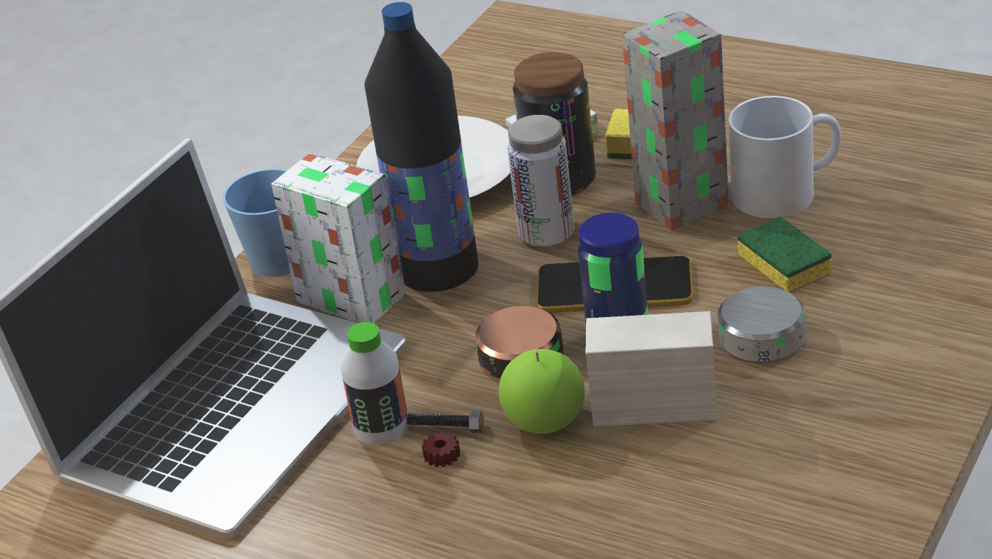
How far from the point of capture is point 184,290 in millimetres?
1899

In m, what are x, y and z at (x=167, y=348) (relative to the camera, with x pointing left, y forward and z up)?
(0.332, 1.886, -0.070)

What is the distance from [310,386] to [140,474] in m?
0.189

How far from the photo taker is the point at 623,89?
7.403 ft

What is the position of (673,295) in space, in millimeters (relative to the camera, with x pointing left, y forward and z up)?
(-181, 1901, -16)

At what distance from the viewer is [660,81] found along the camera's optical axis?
190.0 centimetres

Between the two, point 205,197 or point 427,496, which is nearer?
point 427,496

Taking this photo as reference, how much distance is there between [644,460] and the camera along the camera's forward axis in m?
1.718

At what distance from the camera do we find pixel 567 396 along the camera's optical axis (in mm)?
1723

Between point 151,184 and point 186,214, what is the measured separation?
0.061 metres

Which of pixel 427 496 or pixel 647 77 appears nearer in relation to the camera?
pixel 427 496

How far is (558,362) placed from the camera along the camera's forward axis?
1734 millimetres

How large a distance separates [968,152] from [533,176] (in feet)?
1.637

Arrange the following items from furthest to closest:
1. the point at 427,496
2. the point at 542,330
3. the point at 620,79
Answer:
the point at 620,79 → the point at 542,330 → the point at 427,496

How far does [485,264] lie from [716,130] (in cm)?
28.2

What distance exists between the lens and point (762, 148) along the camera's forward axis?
195.6cm

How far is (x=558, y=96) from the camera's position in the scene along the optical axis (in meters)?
2.007
